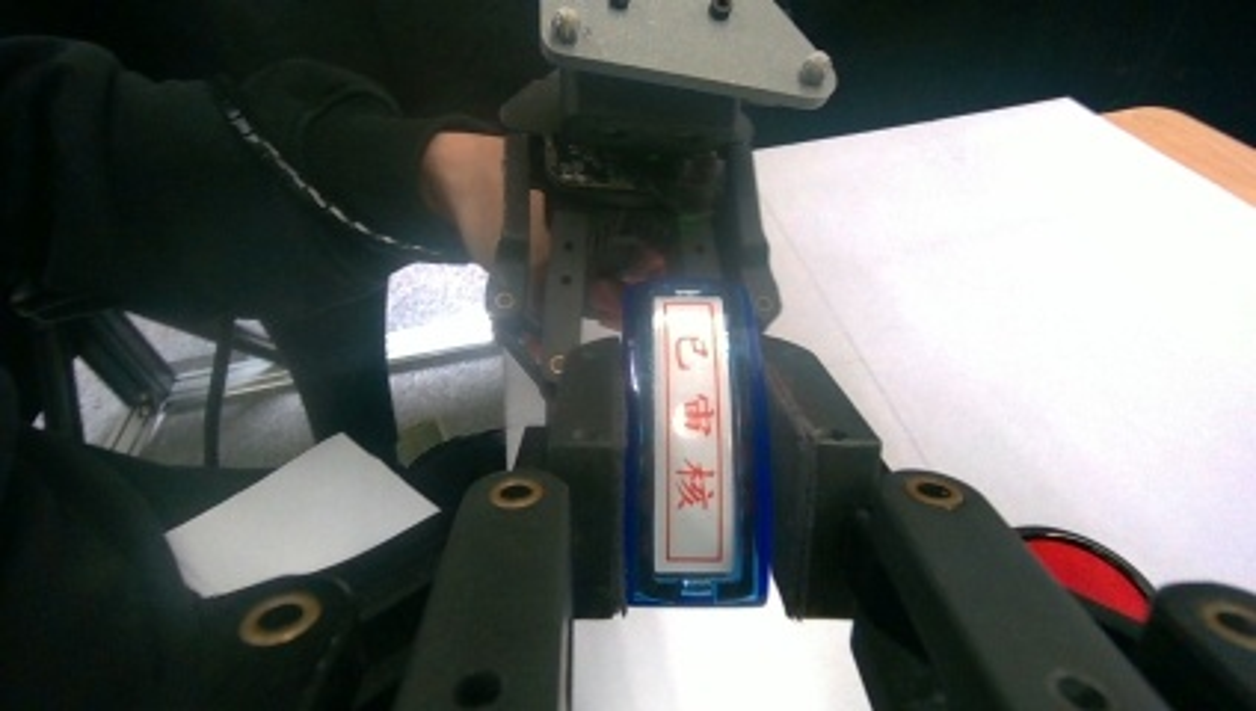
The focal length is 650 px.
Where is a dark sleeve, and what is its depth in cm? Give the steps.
Position in the image: (205, 199)
Opposite edges: (217, 313), (238, 83)
Size in the image = √((238 - 217)² + (313 - 83)²) = 231 px
True size ≈ 10.8 cm
Depth = focal length × true size / size in the image = 650 × 10.8 / 231 = 30.4 cm
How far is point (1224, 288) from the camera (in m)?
0.371
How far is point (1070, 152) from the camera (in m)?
0.485
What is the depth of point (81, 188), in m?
0.275
